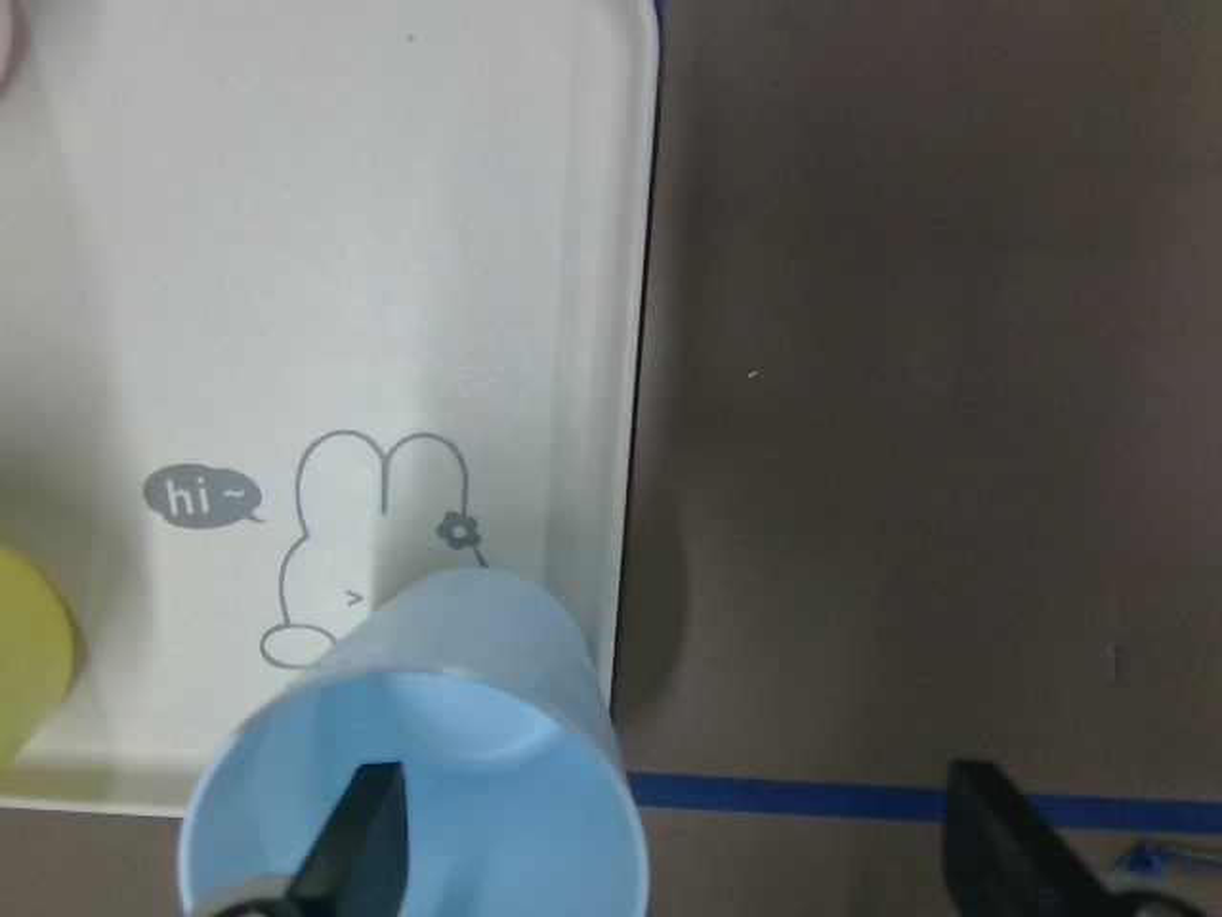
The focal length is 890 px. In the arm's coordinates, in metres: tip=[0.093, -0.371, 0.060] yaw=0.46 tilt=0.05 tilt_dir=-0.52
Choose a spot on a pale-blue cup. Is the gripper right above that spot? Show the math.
Pale-blue cup: at (466, 639)
Going straight down, the gripper lands at: (657, 641)
Offset right in the image ≈ -0.039 m
Offset up in the image ≈ 0.026 m
Image right, in the arm's axes = (cos(yaw), sin(yaw)) = (cos(0.46), sin(0.46)) = (0.896, 0.444)
Image up, in the arm's axes = (-sin(yaw), cos(yaw)) = (-0.444, 0.896)
Move = offset right × image right + offset up × image up = -0.039 × (0.896, 0.444) + 0.026 × (-0.444, 0.896) = (-0.046, 0.006) m
Goal = tip + move = (0.093, -0.371) + (-0.046, 0.006) = (0.047, -0.365) m
Length of the move = √((-0.046)² + 0.006²) = 0.046 m
Lined up (within 0.02 m)? 0.046 ≥ 0.02, so no
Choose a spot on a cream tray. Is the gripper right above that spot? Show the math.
Cream tray: at (289, 249)
Going straight down, the gripper lands at: (657, 641)
Offset right in the image ≈ -0.085 m
Offset up in the image ≈ 0.100 m
Image right, in the arm's axes = (cos(yaw), sin(yaw)) = (cos(0.46), sin(0.46)) = (0.896, 0.444)
Image up, in the arm's axes = (-sin(yaw), cos(yaw)) = (-0.444, 0.896)
Move = offset right × image right + offset up × image up = -0.085 × (0.896, 0.444) + 0.100 × (-0.444, 0.896) = (-0.121, 0.052) m
Goal = tip + move = (0.093, -0.371) + (-0.121, 0.052) = (-0.028, -0.319) m
Length of the move = √((-0.121)² + 0.052²) = 0.132 m
Lined up (within 0.02 m)? 0.132 ≥ 0.02, so no
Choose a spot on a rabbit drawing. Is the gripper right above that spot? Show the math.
Rabbit drawing: at (363, 543)
Going straight down, the gripper lands at: (657, 641)
Offset right in the image ≈ -0.074 m
Offset up in the image ≈ 0.029 m
Image right, in the arm's axes = (cos(yaw), sin(yaw)) = (cos(0.46), sin(0.46)) = (0.896, 0.444)
Image up, in the arm's axes = (-sin(yaw), cos(yaw)) = (-0.444, 0.896)
Move = offset right × image right + offset up × image up = -0.074 × (0.896, 0.444) + 0.029 × (-0.444, 0.896) = (-0.079, -0.007) m
Goal = tip + move = (0.093, -0.371) + (-0.079, -0.007) = (0.014, -0.378) m
Length of the move = √((-0.079)² + (-0.007)²) = 0.079 m
Lined up (within 0.02 m)? 0.079 ≥ 0.02, so no
